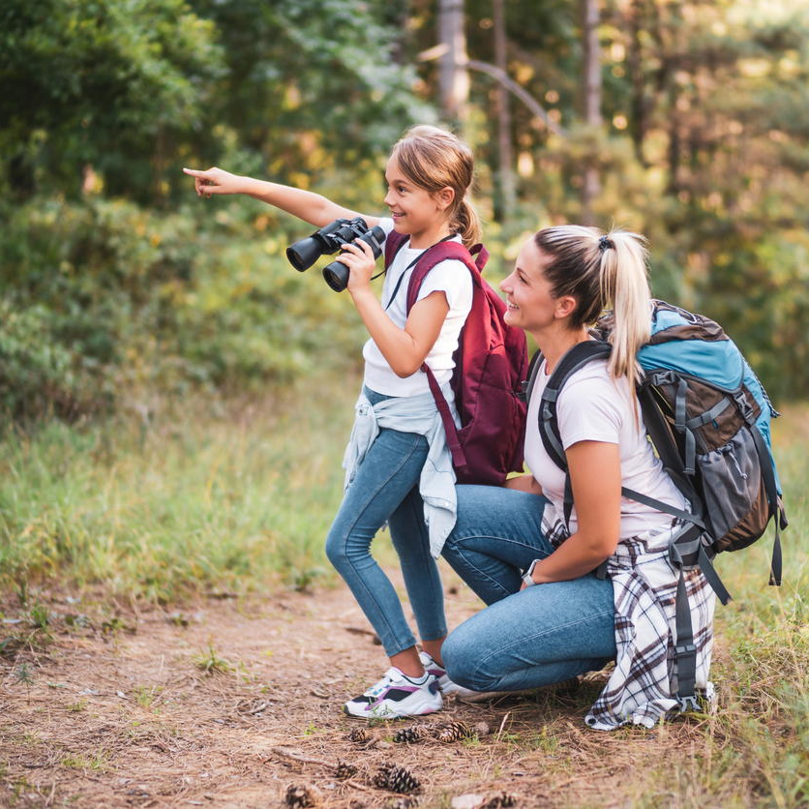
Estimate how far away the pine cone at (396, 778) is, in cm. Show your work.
Opposite edges: (374, 774), (420, 786)
True span ≈ 13.6 cm
Span in pixels = √((420 - 374)² + (786 - 774)²) = 48 px
Focal length ≈ 820 px
Distance = focal length × true span / span in pixels = 820 × 13.6 / 48 = 232.3 cm
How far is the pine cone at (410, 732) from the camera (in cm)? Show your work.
Opposite edges: (391, 739), (435, 729)
True span ≈ 14.7 cm
Span in pixels = √((435 - 391)² + (739 - 729)²) = 45 px
Distance = focal length × true span / span in pixels = 820 × 14.7 / 45 = 267.9 cm
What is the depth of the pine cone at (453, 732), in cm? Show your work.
Opposite edges: (436, 737), (470, 730)
True span ≈ 11.4 cm
Span in pixels = √((470 - 436)² + (737 - 730)²) = 35 px
Distance = focal length × true span / span in pixels = 820 × 11.4 / 35 = 267.1 cm
